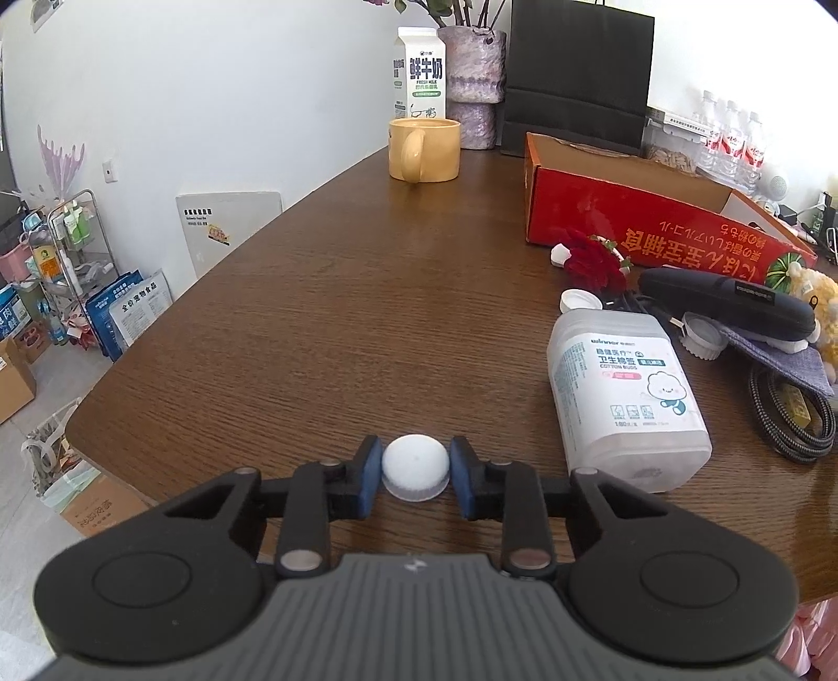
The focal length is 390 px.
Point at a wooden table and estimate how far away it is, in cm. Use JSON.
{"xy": [335, 294], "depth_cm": 27.2}
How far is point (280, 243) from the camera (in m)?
0.34
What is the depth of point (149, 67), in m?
0.73
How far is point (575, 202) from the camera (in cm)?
29.2
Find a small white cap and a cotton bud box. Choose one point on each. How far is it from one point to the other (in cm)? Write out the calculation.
Small white cap: at (415, 467), depth: about 15.2 cm
Cotton bud box: at (626, 388), depth: about 14.6 cm
Gap in the image plane: about 9.3 cm
Depth gap = 15.2 - 14.6 = 0.6 cm
Distance = sqrt(gap in the image plane^2 + depth gap^2) = sqrt(9.3^2 + 0.6^2) = 9.3 cm
